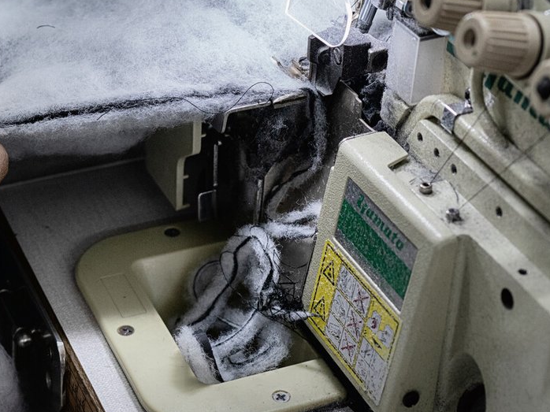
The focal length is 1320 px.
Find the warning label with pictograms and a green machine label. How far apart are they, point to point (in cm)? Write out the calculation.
Warning label with pictograms: at (353, 321), depth ~ 58.0 cm
Green machine label: at (376, 243), depth ~ 55.3 cm
Gap across the image ~ 3.5 cm
Depth gap = 58.0 - 55.3 = 2.7 cm
Distance = sqrt(gap across the image**2 + depth gap**2) = sqrt(3.5**2 + 2.7**2) = 4.4 cm
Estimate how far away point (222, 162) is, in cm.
68.5
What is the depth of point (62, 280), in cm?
69.8
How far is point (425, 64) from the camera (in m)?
0.56
